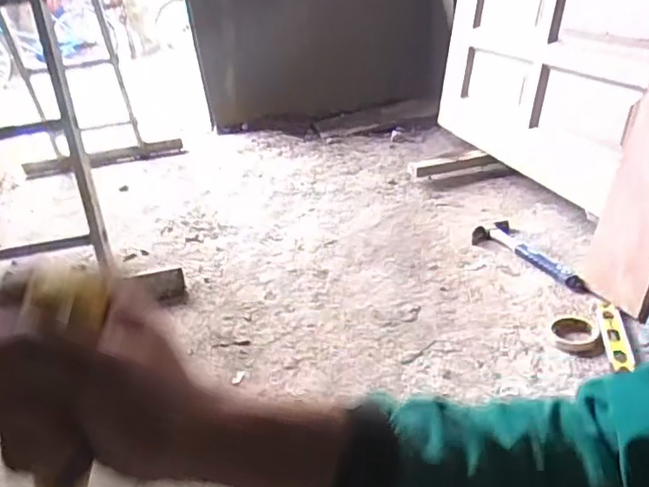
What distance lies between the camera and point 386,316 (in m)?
1.234

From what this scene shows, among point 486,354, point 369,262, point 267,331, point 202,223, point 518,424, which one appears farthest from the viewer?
point 202,223

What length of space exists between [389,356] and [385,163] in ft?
3.250

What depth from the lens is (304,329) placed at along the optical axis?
121.3 centimetres

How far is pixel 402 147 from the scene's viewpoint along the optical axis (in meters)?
2.134

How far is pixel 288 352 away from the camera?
1158 mm

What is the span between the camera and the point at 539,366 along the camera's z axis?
1.046 metres

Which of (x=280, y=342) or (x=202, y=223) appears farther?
(x=202, y=223)

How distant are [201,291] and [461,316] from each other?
23.70 inches

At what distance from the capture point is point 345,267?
1435mm

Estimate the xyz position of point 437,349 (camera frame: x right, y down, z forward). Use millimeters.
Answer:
(210, 196, 1118)

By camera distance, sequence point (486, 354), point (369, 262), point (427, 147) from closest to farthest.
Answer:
point (486, 354), point (369, 262), point (427, 147)

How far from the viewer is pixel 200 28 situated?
7.843ft

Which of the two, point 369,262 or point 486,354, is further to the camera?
point 369,262

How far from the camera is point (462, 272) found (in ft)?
4.399

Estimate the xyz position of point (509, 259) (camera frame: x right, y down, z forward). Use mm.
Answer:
(420, 36, 1362)

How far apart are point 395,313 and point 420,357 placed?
0.529 ft

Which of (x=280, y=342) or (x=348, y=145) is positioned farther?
(x=348, y=145)

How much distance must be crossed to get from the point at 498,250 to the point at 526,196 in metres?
0.264

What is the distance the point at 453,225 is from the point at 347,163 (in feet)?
2.105

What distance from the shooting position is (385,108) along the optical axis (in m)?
2.502

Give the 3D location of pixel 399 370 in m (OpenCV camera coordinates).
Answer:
(0.134, 0.228, 1.074)

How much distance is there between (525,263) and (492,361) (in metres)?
0.333
